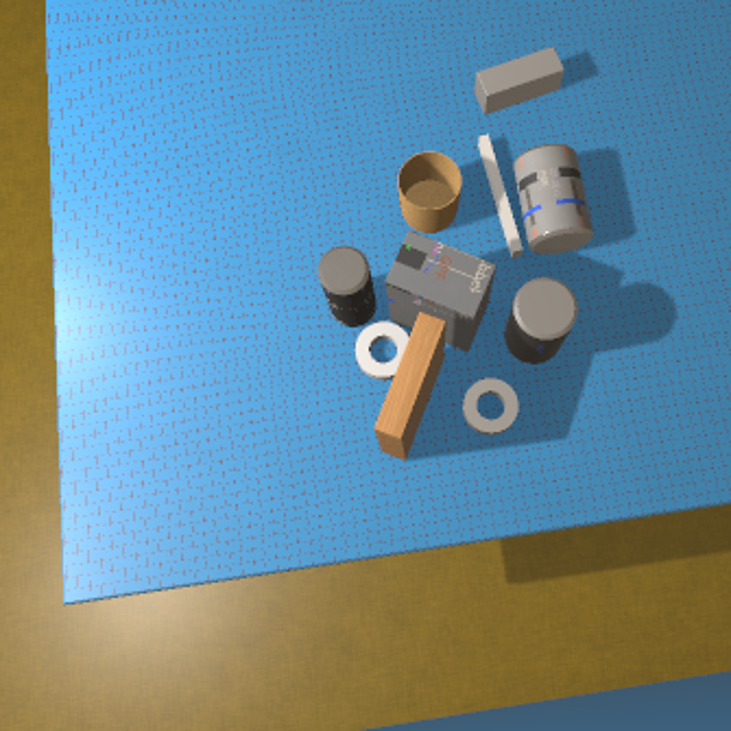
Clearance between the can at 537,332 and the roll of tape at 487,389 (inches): 1.3
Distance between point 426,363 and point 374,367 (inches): 6.6
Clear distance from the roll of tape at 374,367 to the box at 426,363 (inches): 0.3
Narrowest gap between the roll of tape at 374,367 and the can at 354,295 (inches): 0.3
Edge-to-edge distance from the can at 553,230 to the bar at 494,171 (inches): 0.3
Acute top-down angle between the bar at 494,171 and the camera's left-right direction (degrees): 77
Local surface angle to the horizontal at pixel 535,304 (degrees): 0
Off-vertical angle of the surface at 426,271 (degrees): 90
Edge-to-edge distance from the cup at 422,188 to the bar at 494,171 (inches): 1.7
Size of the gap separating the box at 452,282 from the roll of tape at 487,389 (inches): 1.5
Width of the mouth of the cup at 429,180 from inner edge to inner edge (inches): 2.7
